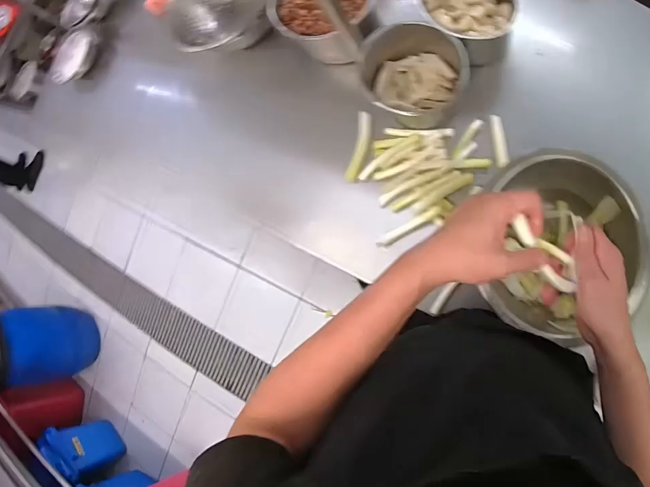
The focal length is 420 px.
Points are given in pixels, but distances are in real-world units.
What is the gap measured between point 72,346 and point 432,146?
194.8 centimetres

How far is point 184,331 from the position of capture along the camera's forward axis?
177.5 cm

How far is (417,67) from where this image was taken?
632 millimetres

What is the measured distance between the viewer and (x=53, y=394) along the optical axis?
160.6 centimetres

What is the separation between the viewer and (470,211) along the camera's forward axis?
374 millimetres

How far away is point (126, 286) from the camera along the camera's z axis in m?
1.884

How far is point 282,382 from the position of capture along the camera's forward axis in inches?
14.89

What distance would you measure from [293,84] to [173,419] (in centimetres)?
163.5

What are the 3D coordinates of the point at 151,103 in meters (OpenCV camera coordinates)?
(-0.845, -0.722, 1.877)

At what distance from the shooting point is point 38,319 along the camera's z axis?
158.6cm

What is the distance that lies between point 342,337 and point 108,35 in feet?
3.459

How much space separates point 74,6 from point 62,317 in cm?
149.2

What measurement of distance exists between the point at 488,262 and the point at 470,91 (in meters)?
0.361

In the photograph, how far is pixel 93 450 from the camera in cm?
164.8

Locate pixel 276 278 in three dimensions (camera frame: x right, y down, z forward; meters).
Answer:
(-0.193, 0.141, 1.666)

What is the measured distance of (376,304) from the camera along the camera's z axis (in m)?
0.384

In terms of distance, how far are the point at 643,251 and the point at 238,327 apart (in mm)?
1549

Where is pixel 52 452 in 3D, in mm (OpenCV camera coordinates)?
(-1259, 941, 1450)
